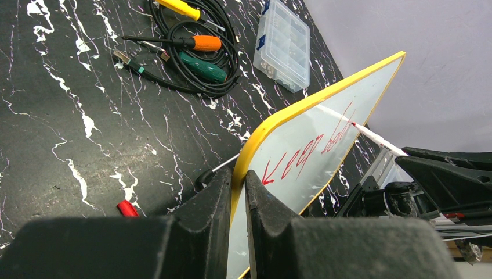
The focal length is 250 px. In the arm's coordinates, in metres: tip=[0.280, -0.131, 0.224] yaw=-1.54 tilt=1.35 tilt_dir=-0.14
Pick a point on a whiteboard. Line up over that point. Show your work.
Whiteboard: at (296, 148)
Going straight down, the gripper lands at: (237, 171)
Offset right in the picture ≈ 0.056 m
Offset up in the picture ≈ 0.029 m
Picture right, in the arm's axes = (cos(yaw), sin(yaw)) = (cos(-1.54), sin(-1.54)) = (0.031, -1.000)
Picture up, in the arm's axes = (-sin(yaw), cos(yaw)) = (1.000, 0.031)
Move = offset right × picture right + offset up × picture up = 0.056 × (0.031, -1.000) + 0.029 × (1.000, 0.031) = (0.031, -0.055) m
New position = tip + move = (0.280, -0.131) + (0.031, -0.055) = (0.311, -0.186) m
Length of the move = √(0.031² + (-0.055)²) = 0.063 m
Lined up before the move (within 0.02 m)? 0.063 ≥ 0.02, so no
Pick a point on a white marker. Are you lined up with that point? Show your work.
White marker: at (376, 139)
Going straight down, the gripper lands at: (237, 171)
Offset right in the picture ≈ 0.226 m
Offset up in the picture ≈ 0.088 m
Picture right, in the arm's axes = (cos(yaw), sin(yaw)) = (cos(-1.54), sin(-1.54)) = (0.031, -1.000)
Picture up, in the arm's axes = (-sin(yaw), cos(yaw)) = (1.000, 0.031)
Move = offset right × picture right + offset up × picture up = 0.226 × (0.031, -1.000) + 0.088 × (1.000, 0.031) = (0.095, -0.223) m
New position = tip + move = (0.280, -0.131) + (0.095, -0.223) = (0.375, -0.354) m
Length of the move = √(0.095² + (-0.223)²) = 0.242 m
Lined up (within 0.02 m)? 0.242 ≥ 0.02, so no
